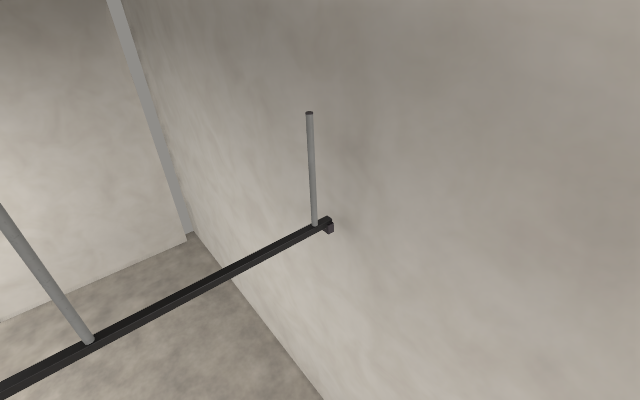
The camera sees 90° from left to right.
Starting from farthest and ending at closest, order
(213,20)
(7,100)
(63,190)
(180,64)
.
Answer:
(63,190) → (7,100) → (180,64) → (213,20)

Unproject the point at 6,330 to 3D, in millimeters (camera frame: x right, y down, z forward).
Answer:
(-3925, 1634, 4022)

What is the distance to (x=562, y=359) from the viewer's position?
1034mm

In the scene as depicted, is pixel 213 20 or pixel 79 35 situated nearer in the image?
pixel 213 20

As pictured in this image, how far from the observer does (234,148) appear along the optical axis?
261.4 cm

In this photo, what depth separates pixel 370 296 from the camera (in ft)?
5.94

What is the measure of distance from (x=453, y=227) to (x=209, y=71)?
2.12 m

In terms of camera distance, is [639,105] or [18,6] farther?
[18,6]

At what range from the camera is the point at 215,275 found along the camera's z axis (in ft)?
4.46

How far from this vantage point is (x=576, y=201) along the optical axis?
838 mm

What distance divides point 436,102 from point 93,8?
4075 mm

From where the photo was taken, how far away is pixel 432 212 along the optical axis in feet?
4.04

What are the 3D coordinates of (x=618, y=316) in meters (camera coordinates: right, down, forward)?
(0.800, 0.312, 0.861)

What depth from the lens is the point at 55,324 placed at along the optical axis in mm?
4074

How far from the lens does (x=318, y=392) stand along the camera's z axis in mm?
3293

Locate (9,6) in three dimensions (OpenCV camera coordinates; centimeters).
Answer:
(-296.0, -184.5, 306.3)

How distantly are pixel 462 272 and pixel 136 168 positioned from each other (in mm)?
4447

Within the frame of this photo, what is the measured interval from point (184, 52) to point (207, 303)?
3077 mm

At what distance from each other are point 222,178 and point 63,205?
242.6 centimetres

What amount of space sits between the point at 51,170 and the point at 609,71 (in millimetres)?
4907

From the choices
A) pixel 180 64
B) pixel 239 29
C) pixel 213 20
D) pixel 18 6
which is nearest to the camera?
pixel 239 29

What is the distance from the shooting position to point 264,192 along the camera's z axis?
2461 millimetres

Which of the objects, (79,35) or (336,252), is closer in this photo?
(336,252)
